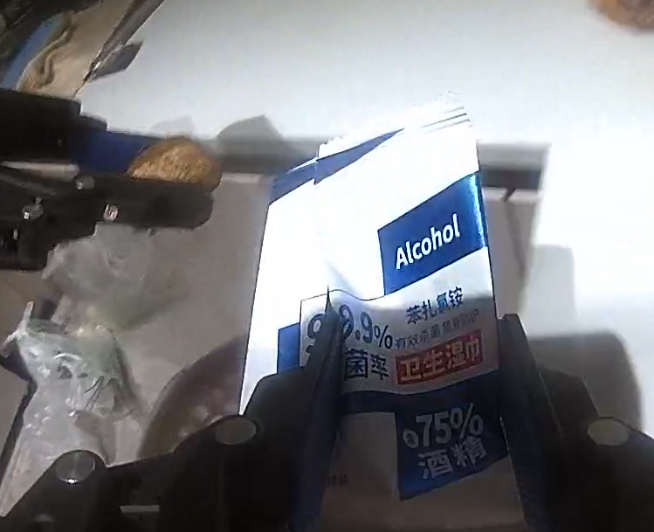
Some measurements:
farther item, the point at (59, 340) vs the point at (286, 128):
point at (59, 340)
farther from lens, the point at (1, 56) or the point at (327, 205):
point at (1, 56)
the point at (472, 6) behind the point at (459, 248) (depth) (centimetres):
19.1
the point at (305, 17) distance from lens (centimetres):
37.5
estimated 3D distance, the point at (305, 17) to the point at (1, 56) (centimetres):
55.7
